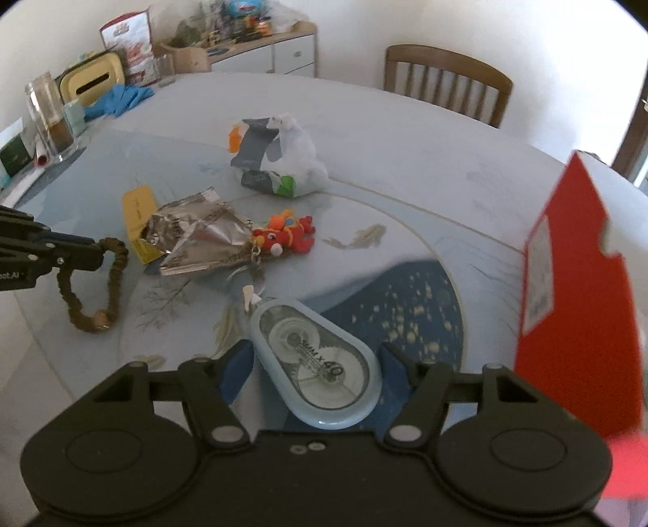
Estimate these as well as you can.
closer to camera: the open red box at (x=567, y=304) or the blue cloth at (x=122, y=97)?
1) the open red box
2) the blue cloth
1

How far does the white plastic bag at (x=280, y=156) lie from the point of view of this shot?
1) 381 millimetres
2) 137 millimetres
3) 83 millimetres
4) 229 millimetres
4

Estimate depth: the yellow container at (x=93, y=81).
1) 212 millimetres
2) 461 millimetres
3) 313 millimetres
2

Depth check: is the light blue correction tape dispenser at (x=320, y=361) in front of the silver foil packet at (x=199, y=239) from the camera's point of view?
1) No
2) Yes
2

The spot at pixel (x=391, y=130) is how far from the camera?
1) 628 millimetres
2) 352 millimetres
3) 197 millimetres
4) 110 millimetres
2

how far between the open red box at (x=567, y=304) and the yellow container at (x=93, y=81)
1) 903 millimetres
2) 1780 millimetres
1

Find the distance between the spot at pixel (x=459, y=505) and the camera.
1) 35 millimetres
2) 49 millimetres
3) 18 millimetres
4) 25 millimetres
1

